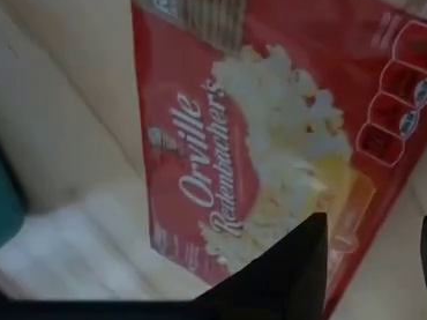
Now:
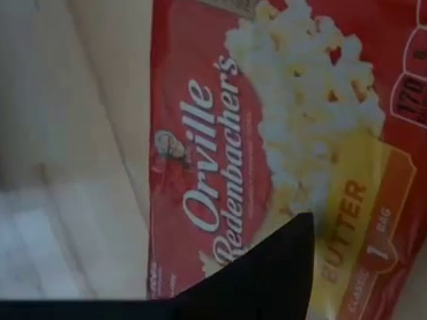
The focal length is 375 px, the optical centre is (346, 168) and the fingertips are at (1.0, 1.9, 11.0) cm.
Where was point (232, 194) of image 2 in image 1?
[224, 183]
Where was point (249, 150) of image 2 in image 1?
[237, 154]
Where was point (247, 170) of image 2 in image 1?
[236, 168]
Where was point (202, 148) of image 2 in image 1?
[194, 145]
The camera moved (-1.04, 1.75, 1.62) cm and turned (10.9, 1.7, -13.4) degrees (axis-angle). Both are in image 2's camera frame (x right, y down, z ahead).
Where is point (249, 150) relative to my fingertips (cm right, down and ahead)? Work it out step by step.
In image 1: (237, 154)
Lens distortion: small
With the camera's turn undone = (237, 154) rotated by (-10.9, -1.7, 13.4) degrees = (222, 199)
Parallax in y = 199 − 150 = 49 px
Pixels from centre = 199 − 168 = 31 px
Depth = (focal length × move down − pixels from centre × move ahead) / parallax = (375 × 1.75 − 31 × 1.62) / 49 = (656.25 − 50.22) / 49 = 606.03 / 49 = 12.4 cm
Right of the camera = (x − centre x) × depth / focal length = (249 − 346) × 12.4 / 375 = -3.2 cm
Down from the camera = (y − centre y) × depth / focal length = (150 − 168) × 12.4 / 375 = -0.6 cm
From the fingertips = (right, down, depth) − fingertips = (-3.2, -0.6, 12.4) − (1.0, 1.9, 11.0) = (-4.2, -2.5, 1.4) cm
Would the fingertips close on that exact spot? no
